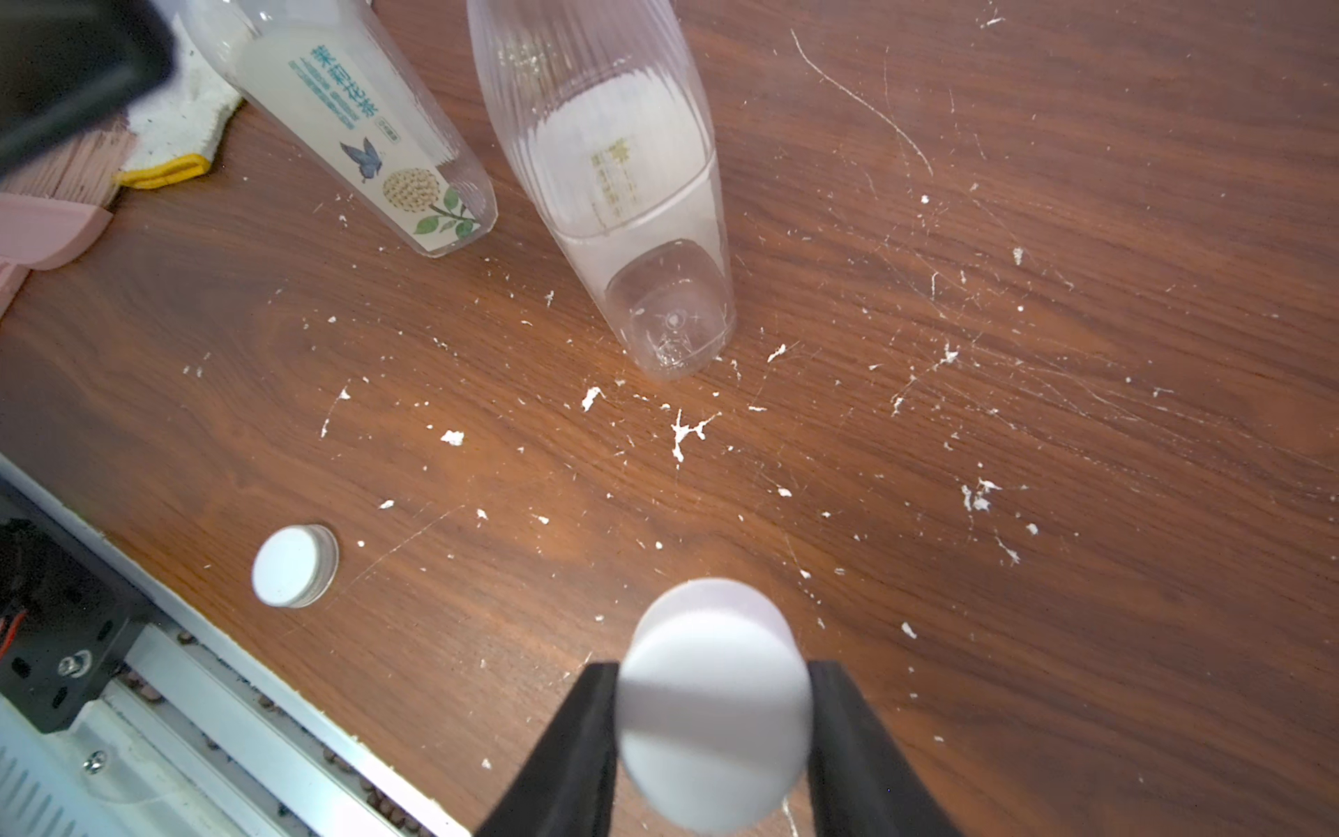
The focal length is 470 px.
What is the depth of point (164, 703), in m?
0.254
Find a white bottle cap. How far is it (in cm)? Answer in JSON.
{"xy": [300, 553], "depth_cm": 25.3}
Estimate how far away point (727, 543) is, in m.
0.238
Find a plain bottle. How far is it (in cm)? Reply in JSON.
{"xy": [588, 74], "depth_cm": 12.6}
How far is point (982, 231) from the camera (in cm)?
27.1
